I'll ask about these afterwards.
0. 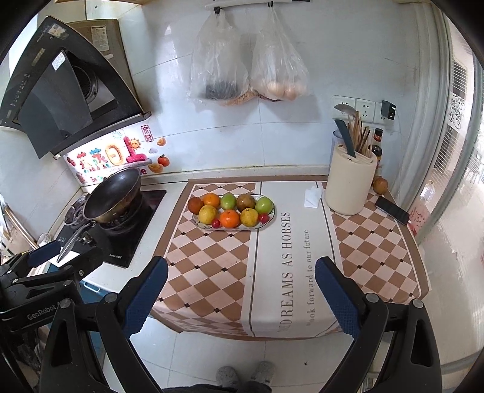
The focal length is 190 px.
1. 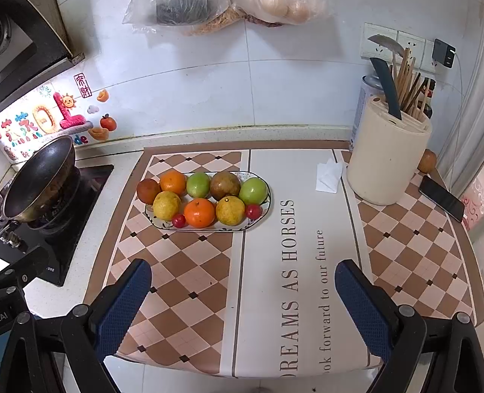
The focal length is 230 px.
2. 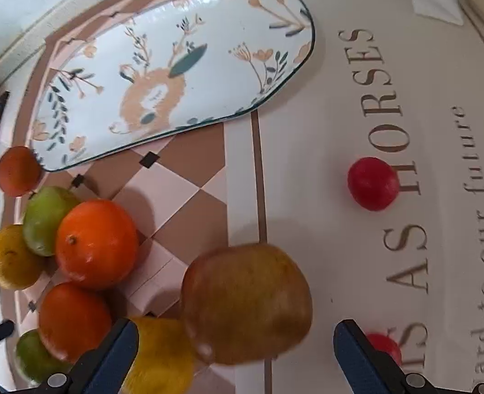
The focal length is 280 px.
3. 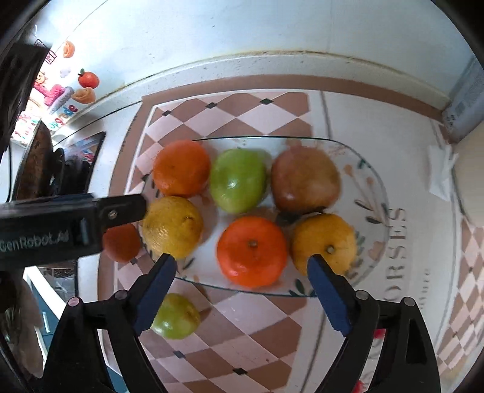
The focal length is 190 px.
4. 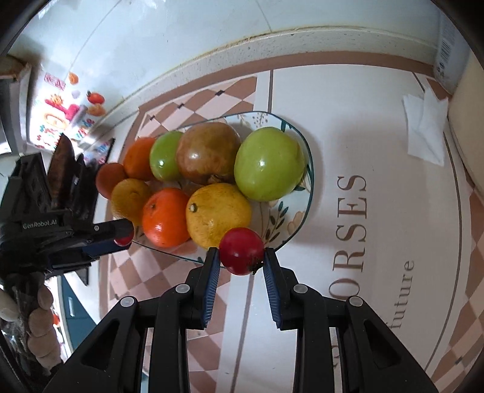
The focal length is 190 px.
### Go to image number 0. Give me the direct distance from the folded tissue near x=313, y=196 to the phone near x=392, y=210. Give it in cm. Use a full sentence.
The segment joining the folded tissue near x=313, y=196 and the phone near x=392, y=210 has a length of 32.7 centimetres.

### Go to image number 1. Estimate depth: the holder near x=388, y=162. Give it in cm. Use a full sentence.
Along the camera's viewing axis, the holder near x=388, y=162 is 37.6 centimetres out.

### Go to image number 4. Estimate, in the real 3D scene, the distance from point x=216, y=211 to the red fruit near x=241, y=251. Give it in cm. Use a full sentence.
The Euclidean distance from point x=216, y=211 to the red fruit near x=241, y=251 measures 3.6 centimetres.

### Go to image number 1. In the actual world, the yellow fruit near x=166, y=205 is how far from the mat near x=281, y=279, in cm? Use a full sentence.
The yellow fruit near x=166, y=205 and the mat near x=281, y=279 are 26.2 centimetres apart.

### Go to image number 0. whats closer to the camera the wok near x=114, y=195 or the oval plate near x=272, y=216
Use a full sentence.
Looking at the wok near x=114, y=195 and the oval plate near x=272, y=216, the camera sits closer to the oval plate.

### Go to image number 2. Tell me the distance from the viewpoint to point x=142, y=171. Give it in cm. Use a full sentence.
The depth at point x=142, y=171 is 20.6 centimetres.

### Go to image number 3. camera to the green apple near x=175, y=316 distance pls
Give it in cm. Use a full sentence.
From the lens, the green apple near x=175, y=316 is about 15.3 centimetres away.

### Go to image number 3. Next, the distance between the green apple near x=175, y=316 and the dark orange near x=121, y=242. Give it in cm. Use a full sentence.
In the real scene, the green apple near x=175, y=316 and the dark orange near x=121, y=242 are separated by 10.6 centimetres, point to point.

